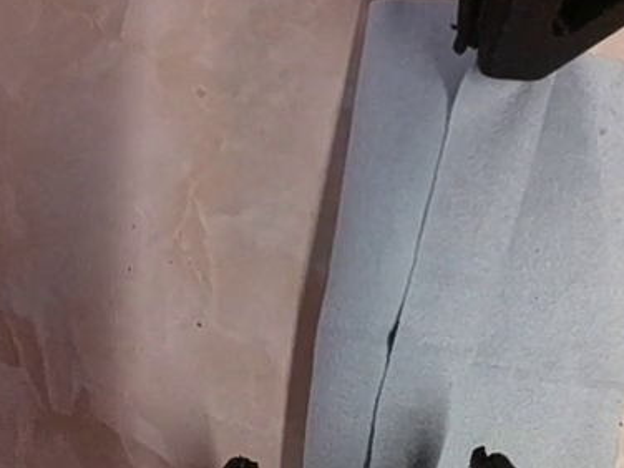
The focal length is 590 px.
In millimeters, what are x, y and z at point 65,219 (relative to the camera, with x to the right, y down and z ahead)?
(-57, -3, 127)

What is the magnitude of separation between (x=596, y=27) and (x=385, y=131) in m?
0.052

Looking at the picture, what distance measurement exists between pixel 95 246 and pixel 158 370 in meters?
0.031

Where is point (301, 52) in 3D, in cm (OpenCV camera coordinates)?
(-0.3, -4.1, 12.8)

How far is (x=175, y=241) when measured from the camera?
126mm

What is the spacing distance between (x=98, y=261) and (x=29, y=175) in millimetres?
28

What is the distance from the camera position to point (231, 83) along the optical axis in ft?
0.420

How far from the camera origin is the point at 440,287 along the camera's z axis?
4.83 inches

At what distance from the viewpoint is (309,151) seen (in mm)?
126

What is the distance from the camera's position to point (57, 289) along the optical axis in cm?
12.6

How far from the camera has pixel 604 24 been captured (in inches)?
3.40

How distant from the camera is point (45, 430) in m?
0.123

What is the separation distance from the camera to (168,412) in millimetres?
123

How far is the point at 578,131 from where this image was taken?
0.124 metres

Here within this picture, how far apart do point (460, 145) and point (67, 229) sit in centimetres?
9.1

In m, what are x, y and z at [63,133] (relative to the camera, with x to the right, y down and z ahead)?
(-0.059, -0.023, 0.129)

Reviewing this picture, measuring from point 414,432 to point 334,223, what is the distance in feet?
0.159
